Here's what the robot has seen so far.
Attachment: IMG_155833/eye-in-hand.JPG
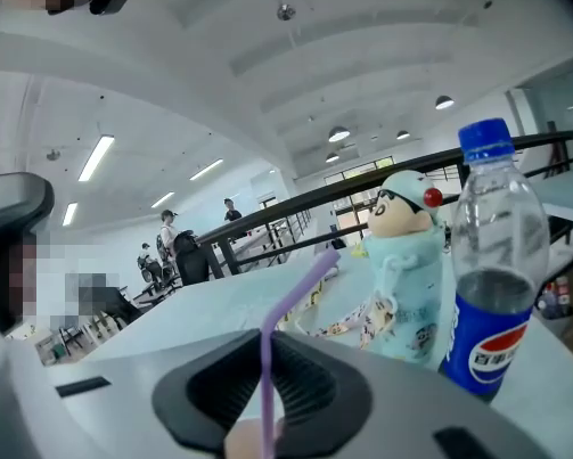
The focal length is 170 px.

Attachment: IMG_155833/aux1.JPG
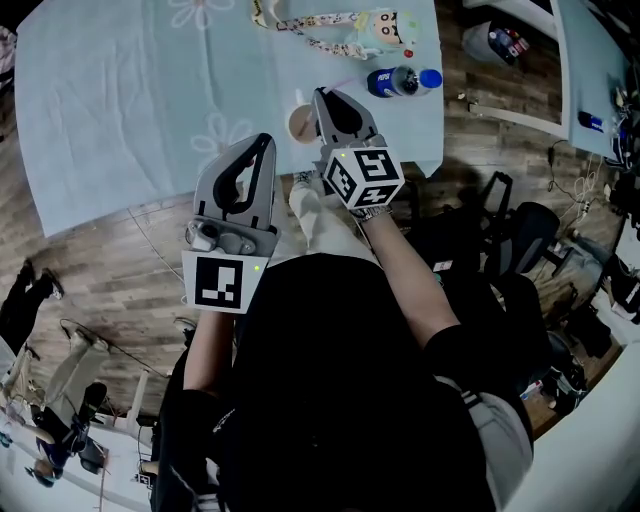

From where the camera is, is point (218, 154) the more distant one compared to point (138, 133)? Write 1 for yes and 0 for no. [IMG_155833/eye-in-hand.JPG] 1
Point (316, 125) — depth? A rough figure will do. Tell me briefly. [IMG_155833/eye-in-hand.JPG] Maybe 5.8 m.
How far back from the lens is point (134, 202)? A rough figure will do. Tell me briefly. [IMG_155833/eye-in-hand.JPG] Looks like 4.8 m.
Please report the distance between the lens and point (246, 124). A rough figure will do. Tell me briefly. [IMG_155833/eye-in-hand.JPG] 2.5 m or so.
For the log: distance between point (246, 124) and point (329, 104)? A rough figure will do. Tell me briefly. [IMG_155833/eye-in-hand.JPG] Just about 3.6 m.
